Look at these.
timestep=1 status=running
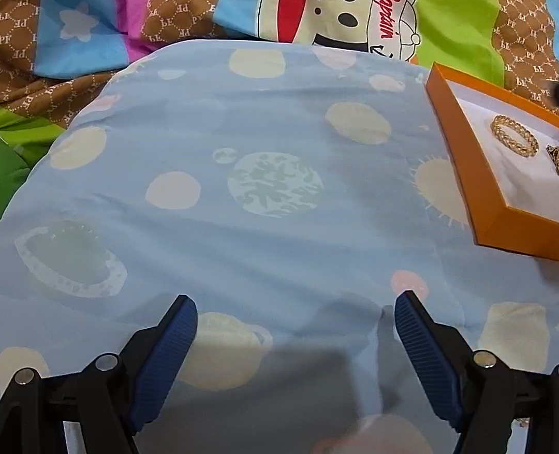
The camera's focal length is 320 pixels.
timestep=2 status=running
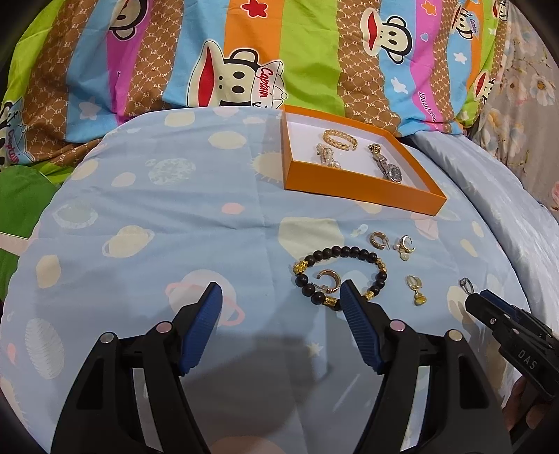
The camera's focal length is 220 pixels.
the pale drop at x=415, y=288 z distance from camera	15.0 centimetres
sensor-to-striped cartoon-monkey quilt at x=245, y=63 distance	35.8 centimetres
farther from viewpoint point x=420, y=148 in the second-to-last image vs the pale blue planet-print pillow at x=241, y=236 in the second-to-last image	Point x=420, y=148 in the second-to-last image
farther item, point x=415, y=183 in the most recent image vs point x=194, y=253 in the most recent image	Point x=415, y=183 in the most recent image
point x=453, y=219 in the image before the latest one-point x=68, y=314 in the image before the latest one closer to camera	Point x=68, y=314 in the image before the latest one
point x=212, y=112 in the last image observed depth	31.6 centimetres
